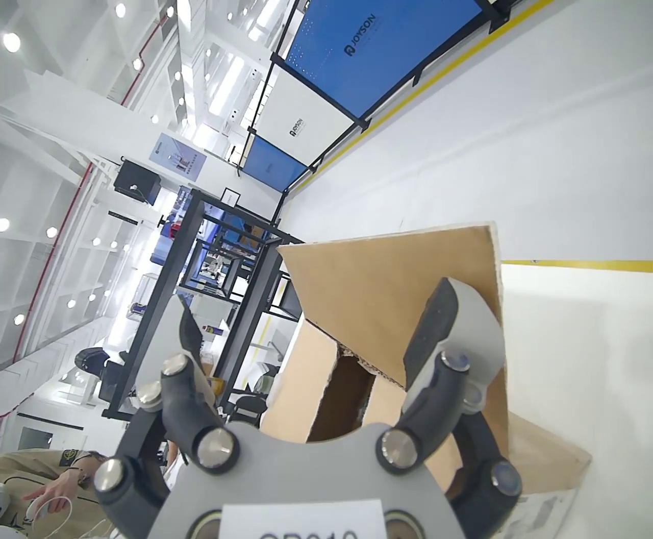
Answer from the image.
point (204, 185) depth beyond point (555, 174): 288cm
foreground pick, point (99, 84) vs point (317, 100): point (317, 100)
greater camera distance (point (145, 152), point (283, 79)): point (145, 152)
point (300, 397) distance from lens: 33cm
